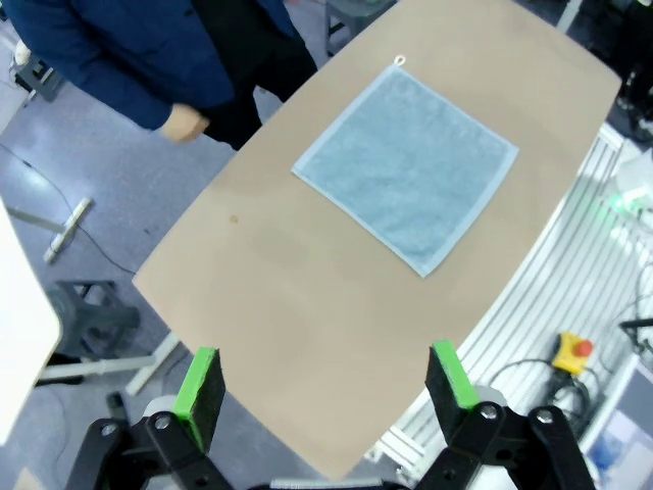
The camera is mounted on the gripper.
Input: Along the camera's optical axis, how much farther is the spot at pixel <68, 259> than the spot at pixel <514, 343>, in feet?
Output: Around 3.5 feet.
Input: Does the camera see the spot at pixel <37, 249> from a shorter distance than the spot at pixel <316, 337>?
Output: Nope.
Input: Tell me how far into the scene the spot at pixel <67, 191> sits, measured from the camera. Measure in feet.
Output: Around 6.3 feet.
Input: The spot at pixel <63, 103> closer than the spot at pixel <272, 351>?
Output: Nope.
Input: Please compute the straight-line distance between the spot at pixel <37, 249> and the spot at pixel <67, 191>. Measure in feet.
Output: Around 1.4 feet.
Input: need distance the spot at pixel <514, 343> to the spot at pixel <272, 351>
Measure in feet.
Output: Around 1.7 feet.
